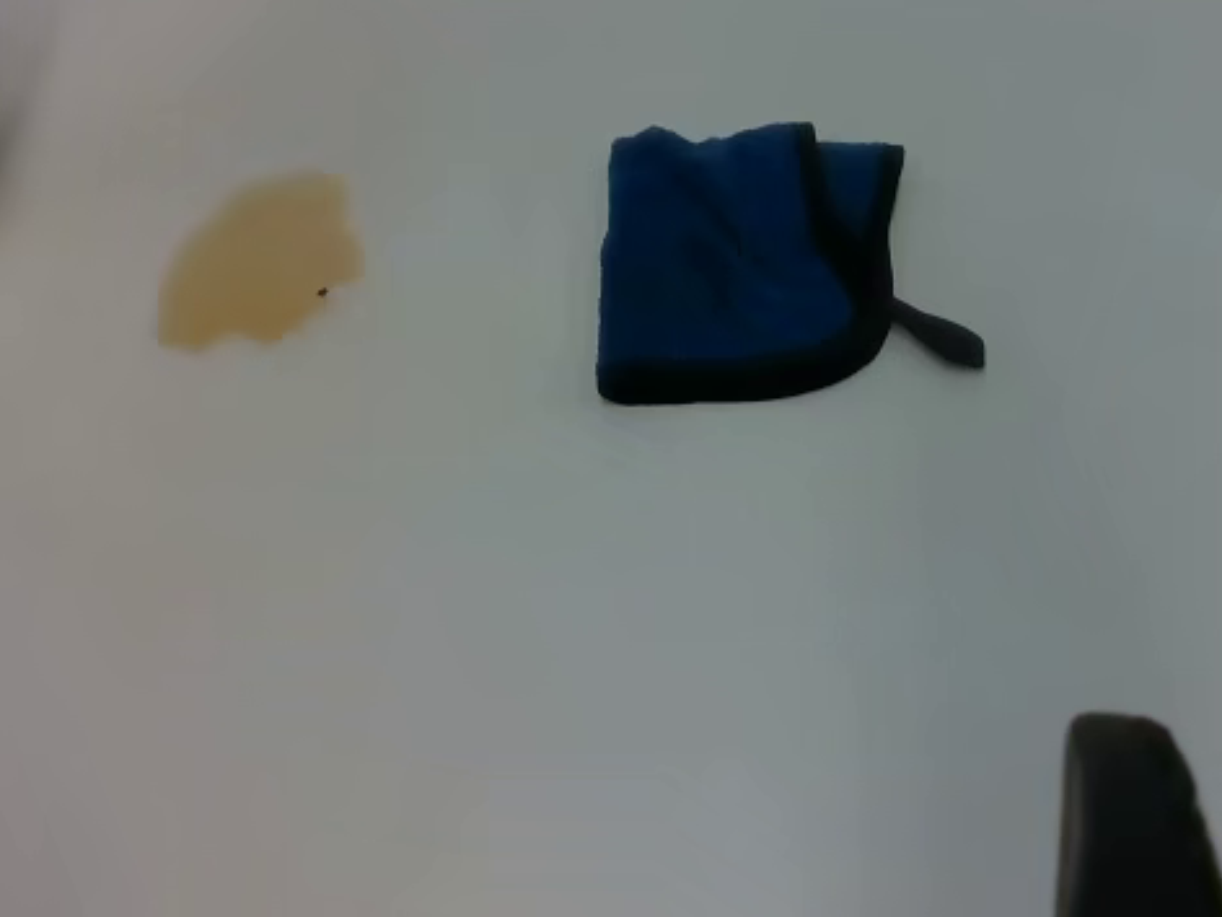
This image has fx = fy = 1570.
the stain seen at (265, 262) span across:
0.087 m
